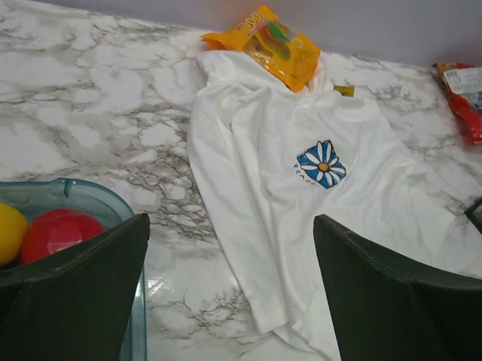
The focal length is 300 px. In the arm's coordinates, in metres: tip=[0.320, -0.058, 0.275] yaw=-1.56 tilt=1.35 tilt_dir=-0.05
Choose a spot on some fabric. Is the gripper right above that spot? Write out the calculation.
Fabric: pixel (280, 157)
Spot straight below the gripper: (184, 288)
Error right in the picture ~ 0.128 m
Error up in the picture ~ 0.192 m
Picture right, in the arm's axes = (cos(yaw), sin(yaw)) = (cos(-1.56), sin(-1.56)) = (0.011, -1.000)
Picture up, in the arm's axes = (-sin(yaw), cos(yaw)) = (1.000, 0.011)
Move = error right * picture right + error up * picture up = 0.128 * (0.011, -1.000) + 0.192 * (1.000, 0.011) = (0.193, -0.126) m
Goal = tip + move = (0.320, -0.058) + (0.193, -0.126) = (0.513, -0.184) m
Length of the move = sqrt(0.193**2 + (-0.126)**2) = 0.230 m
Lined up (within 0.02 m)? 0.230 >= 0.02, so no
